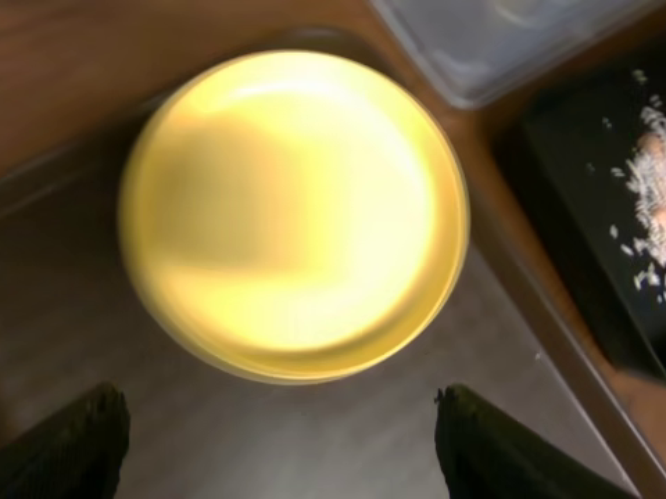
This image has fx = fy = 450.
Prompt: Measure how far the yellow plate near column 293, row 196 is from the gripper's fingertips.
Response: 0.180 m

